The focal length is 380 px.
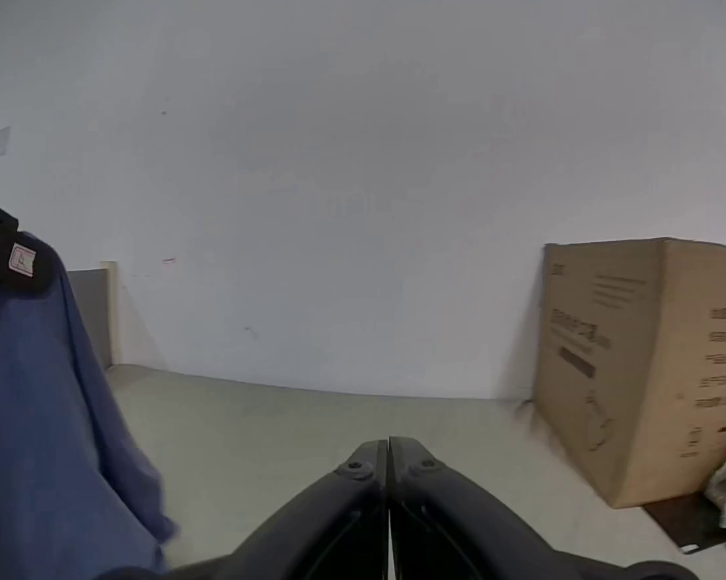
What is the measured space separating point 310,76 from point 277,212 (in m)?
0.468

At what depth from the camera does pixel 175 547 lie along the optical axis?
0.431 meters

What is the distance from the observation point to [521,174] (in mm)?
1046

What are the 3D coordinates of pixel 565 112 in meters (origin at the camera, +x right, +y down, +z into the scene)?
(0.642, -0.574, 1.001)

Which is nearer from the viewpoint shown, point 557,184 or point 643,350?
point 643,350

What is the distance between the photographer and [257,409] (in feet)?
3.239

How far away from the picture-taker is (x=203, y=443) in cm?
76.8

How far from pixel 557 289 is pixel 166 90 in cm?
151.5

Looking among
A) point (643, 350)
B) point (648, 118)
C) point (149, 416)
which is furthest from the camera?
point (648, 118)

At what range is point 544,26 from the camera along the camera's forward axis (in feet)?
3.188

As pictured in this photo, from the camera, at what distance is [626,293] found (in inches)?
23.11

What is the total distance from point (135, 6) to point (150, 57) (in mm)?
367

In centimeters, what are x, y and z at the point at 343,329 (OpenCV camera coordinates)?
(-6.0, 12.3, 116.4)

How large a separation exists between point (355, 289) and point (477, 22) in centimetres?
99.0

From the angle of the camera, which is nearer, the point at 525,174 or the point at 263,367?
the point at 525,174

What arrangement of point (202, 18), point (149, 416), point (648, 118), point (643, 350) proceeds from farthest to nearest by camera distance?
point (202, 18) → point (648, 118) → point (149, 416) → point (643, 350)

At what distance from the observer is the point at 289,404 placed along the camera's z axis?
1.036m

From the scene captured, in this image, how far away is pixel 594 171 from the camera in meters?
1.008

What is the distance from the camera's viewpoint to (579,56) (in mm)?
966

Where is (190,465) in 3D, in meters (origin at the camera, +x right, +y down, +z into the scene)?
(-0.355, 0.355, 0.665)

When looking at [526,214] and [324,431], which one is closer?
[324,431]

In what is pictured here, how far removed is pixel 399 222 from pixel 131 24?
1.487 m

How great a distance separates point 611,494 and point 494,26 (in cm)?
136.0
